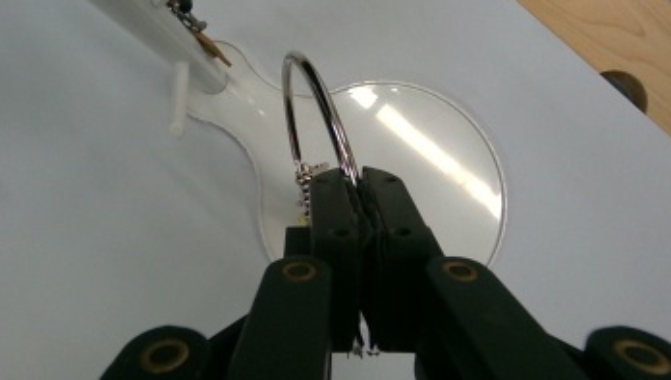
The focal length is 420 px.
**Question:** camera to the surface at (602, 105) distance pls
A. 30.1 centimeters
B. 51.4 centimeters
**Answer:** A. 30.1 centimeters

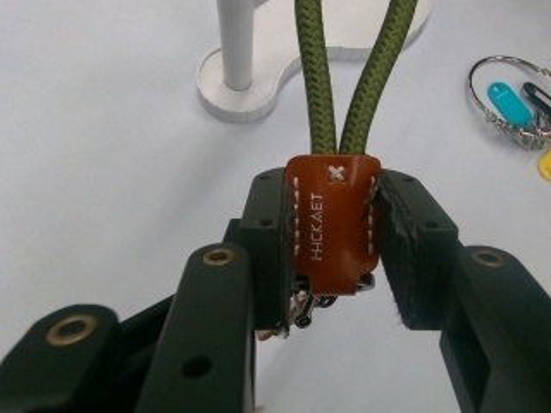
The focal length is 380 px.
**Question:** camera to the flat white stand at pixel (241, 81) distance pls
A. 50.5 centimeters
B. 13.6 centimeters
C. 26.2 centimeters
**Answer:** C. 26.2 centimeters

